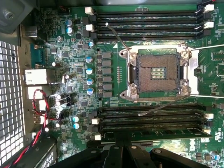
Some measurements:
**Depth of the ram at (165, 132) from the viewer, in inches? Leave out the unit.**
7.0

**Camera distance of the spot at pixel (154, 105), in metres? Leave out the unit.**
0.190

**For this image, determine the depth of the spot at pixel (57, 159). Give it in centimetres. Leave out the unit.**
19.3

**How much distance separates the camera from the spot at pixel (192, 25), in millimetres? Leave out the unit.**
181

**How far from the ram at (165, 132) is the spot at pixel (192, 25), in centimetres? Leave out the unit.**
14.6

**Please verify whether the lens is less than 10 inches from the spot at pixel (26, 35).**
yes

